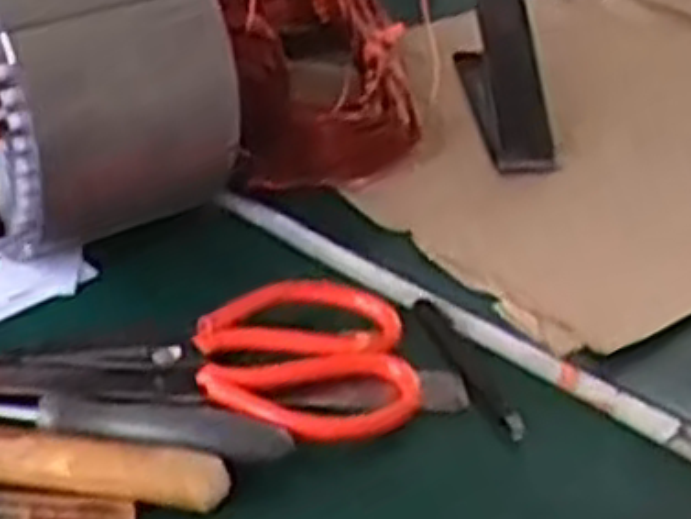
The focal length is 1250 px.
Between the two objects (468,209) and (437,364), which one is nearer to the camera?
(437,364)

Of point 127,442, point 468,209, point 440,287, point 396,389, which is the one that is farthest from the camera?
point 468,209

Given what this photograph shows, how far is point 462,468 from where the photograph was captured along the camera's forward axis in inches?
21.55

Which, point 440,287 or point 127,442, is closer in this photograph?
point 127,442

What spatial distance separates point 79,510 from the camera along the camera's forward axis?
0.486m

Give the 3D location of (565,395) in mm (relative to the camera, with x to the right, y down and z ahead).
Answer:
(97, 60, 572)

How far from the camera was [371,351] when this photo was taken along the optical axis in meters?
0.568

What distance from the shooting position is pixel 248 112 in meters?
0.607

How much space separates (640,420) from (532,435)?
5.5cm

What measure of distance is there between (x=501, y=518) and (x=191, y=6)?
25.4 cm

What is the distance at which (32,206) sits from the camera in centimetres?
54.5

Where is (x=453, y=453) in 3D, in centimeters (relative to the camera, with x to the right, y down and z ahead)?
(4.6, 8.2, 54.8)

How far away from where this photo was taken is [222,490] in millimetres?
489

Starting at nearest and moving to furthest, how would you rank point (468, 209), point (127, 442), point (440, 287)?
point (127, 442), point (440, 287), point (468, 209)

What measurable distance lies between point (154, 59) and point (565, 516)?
0.254 m

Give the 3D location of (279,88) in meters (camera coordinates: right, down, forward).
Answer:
(-0.032, -0.082, 0.598)

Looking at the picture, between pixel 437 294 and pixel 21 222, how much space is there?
0.203 metres

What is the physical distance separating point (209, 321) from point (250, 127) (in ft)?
0.355

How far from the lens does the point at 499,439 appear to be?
54.3 centimetres

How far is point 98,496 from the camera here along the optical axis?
1.608 feet

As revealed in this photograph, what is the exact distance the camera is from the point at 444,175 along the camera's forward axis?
71.1 centimetres

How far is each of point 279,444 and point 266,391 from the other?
0.039 metres
